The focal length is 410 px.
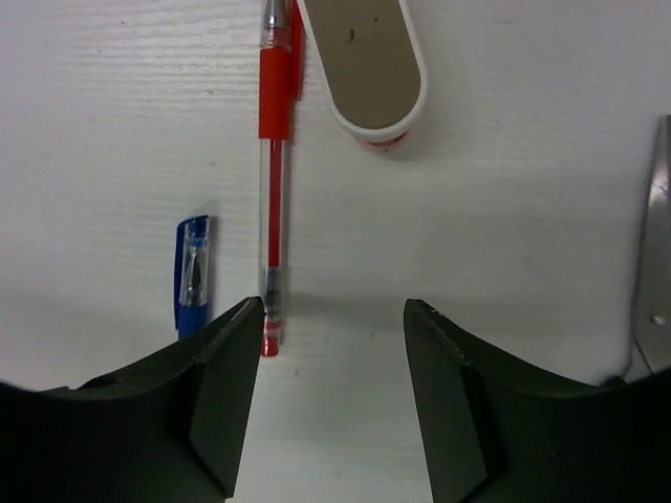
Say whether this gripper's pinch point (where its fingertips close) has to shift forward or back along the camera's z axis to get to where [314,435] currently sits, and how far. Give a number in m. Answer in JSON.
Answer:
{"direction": "forward", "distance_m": 0.027}

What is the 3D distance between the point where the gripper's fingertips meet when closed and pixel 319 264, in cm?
1.8

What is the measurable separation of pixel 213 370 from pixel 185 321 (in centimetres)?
7.6

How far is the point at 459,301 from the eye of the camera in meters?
0.157

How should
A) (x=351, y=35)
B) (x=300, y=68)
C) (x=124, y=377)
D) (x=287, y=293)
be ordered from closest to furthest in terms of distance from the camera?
(x=124, y=377) → (x=351, y=35) → (x=300, y=68) → (x=287, y=293)

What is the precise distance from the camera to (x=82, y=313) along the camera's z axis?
0.173 metres

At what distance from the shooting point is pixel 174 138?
0.152 metres

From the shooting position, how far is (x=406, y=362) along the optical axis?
165mm

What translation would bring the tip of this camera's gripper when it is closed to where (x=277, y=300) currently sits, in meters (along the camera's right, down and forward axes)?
(-0.021, -0.001, 0.011)

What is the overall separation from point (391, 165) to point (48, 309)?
155 mm

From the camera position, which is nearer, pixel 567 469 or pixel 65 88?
pixel 567 469

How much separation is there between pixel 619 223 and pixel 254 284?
136 mm

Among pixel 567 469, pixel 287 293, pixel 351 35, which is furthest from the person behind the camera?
pixel 287 293

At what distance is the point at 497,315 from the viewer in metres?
0.157

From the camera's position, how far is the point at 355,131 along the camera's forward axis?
0.356ft

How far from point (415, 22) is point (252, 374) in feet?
0.418

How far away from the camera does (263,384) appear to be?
0.173m

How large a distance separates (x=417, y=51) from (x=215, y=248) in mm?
101

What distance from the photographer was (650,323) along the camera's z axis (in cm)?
14.9

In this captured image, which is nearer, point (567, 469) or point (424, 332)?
point (567, 469)

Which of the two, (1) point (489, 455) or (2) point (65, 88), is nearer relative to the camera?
(1) point (489, 455)

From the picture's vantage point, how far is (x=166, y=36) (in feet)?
0.472

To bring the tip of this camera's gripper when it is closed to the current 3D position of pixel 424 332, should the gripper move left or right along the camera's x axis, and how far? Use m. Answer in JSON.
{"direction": "right", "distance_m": 0.026}

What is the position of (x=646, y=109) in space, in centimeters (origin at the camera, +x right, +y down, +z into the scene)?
(10.5, -4.7, 13.6)

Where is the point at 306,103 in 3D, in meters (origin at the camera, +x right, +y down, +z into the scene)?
(-0.009, -0.052, 0.145)

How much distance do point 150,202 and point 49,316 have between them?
0.071 m

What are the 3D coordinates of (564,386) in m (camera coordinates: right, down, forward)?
(0.039, 0.023, 0.069)
